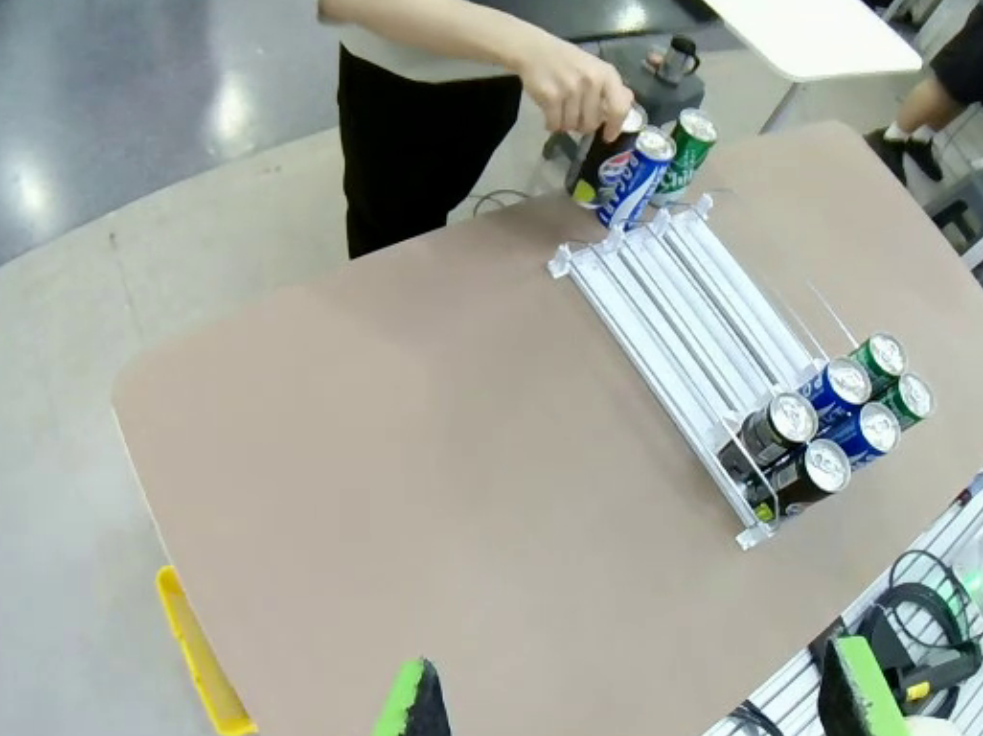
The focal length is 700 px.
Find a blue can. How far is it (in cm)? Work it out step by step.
Pixel: (838, 390)
Edge pixels: (824, 367), (852, 413)
Apparent size = √((852 − 824)² + (413 − 367)²) = 54 px
Real size ≈ 5.2 cm
Depth = focal length × real size ÷ apparent size = 700 × 5.2 ÷ 54 = 67.4 cm
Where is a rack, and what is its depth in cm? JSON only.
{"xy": [706, 338], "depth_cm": 77.9}
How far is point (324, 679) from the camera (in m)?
0.545
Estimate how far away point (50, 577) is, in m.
1.171
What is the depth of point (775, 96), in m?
2.558
